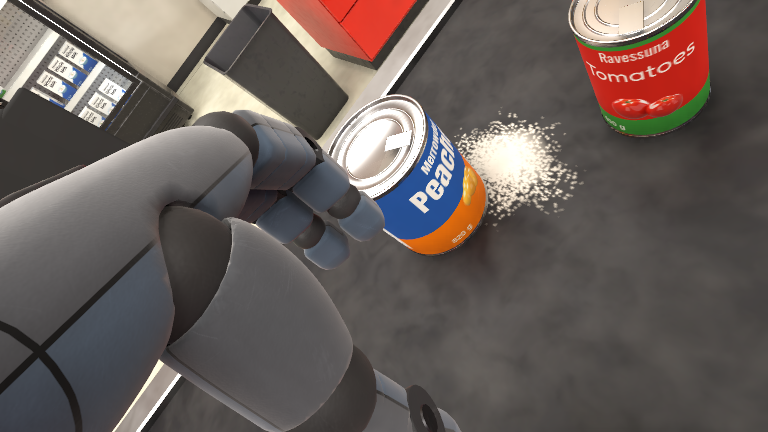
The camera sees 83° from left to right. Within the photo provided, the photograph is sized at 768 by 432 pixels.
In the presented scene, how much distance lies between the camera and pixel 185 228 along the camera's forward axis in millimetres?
68

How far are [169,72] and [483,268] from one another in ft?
13.012

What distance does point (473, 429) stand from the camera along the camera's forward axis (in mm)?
327

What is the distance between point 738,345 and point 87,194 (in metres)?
0.333

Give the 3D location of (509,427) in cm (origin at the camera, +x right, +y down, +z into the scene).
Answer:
(9.0, 15.2, 31.3)

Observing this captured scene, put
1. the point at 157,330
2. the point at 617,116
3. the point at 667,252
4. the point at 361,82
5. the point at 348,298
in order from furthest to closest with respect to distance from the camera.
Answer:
the point at 361,82 → the point at 348,298 → the point at 617,116 → the point at 667,252 → the point at 157,330

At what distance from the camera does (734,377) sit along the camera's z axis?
0.837 ft

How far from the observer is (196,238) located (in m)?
0.068

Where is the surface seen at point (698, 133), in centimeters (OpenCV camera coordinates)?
(23.5, -6.2, 32.4)

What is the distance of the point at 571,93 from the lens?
15.90 inches

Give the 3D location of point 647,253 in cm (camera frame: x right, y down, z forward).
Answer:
(18.8, 2.7, 31.0)

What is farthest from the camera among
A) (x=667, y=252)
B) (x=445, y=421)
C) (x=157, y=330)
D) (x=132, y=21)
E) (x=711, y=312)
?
(x=132, y=21)

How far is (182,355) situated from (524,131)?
399 millimetres

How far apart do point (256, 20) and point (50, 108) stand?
0.973 metres

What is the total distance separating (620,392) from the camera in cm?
28.4

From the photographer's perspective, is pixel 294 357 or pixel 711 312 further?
pixel 711 312

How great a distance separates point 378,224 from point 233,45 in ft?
6.980

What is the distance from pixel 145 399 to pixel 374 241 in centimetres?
38.2

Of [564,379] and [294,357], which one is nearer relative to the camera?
[294,357]

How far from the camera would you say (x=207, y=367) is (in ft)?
0.229

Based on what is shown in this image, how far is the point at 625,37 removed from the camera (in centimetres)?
27.2

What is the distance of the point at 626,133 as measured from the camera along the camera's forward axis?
352mm
